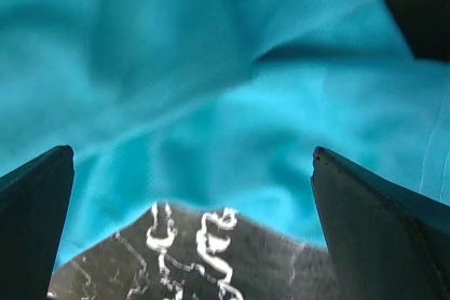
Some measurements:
L/R of the teal cloth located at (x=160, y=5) w.r.t. gripper: Left
